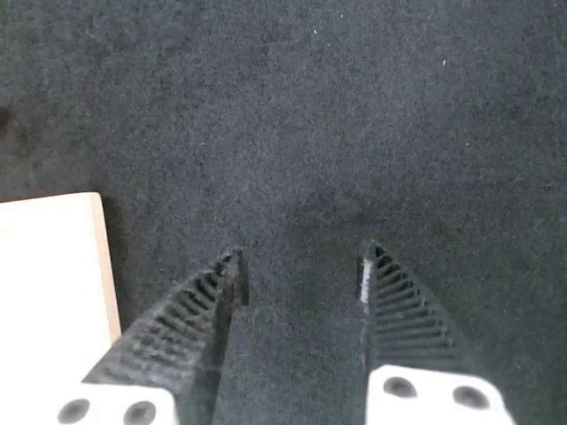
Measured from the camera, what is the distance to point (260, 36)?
0.15 meters

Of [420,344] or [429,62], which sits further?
[429,62]

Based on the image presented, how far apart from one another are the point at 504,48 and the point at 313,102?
7.2 cm

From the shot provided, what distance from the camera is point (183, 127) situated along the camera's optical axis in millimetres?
152

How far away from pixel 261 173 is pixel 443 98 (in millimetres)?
72

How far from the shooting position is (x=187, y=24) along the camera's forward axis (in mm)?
151

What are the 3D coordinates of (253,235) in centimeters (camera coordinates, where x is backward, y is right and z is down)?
(-15.1, -0.9, 1.1)

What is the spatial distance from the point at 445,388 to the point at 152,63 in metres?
0.14

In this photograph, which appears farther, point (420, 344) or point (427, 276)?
point (427, 276)

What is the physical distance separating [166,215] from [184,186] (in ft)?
0.04

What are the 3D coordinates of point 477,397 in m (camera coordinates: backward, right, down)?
(-0.074, 0.037, 0.035)

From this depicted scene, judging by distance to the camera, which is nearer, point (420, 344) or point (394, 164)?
point (420, 344)

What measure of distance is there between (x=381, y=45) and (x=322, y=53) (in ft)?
0.07

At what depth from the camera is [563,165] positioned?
146 millimetres

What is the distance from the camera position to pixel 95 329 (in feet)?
0.49

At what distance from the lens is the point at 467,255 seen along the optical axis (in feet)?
0.48

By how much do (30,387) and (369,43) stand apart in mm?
181

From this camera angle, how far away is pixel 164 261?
152mm

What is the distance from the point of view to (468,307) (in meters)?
0.15

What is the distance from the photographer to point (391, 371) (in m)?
0.08

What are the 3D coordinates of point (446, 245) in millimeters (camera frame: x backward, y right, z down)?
(-148, 61, 14)
